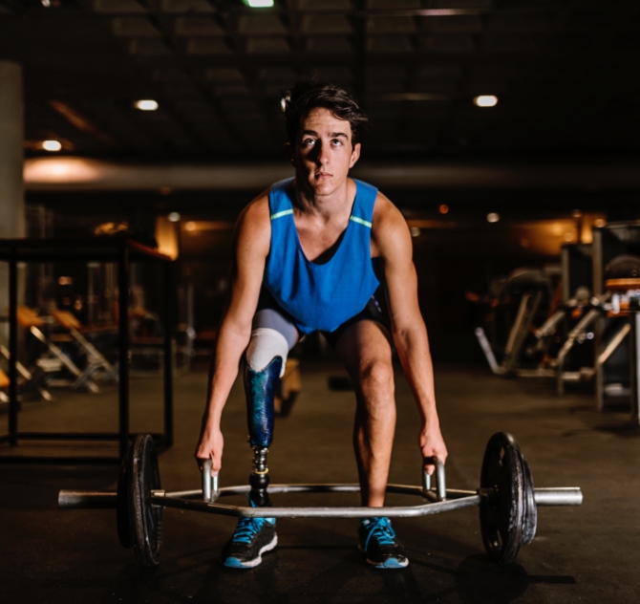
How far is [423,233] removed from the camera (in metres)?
12.5

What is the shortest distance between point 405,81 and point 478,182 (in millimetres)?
2187

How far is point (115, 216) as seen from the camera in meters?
11.4

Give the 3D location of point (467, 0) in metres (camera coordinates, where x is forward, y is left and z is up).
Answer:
(4.91, -1.01, 2.06)

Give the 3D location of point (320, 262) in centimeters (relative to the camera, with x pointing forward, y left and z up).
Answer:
(182, 0, 10)

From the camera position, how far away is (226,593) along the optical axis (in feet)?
5.06

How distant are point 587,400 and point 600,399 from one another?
580 mm

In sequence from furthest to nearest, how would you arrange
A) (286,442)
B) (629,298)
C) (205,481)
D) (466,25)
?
1. (466,25)
2. (629,298)
3. (286,442)
4. (205,481)

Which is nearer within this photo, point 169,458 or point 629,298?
point 169,458

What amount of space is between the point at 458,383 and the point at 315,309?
485cm

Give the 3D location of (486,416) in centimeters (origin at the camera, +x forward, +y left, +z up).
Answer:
(437, -101, -69)

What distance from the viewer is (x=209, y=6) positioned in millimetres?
5000

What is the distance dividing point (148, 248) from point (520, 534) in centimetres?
212

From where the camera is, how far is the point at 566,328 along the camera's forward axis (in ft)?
21.6

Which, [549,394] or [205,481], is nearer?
[205,481]

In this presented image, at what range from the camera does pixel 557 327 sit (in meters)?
7.48

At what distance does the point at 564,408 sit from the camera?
15.6 feet

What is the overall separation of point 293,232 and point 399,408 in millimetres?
3155

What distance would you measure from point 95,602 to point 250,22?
4.70 meters

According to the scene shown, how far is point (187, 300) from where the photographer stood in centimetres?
862

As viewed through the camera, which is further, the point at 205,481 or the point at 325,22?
the point at 325,22

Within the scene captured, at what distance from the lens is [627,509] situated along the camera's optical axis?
2.22 m

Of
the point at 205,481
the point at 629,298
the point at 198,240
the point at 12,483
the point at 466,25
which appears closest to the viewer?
the point at 205,481
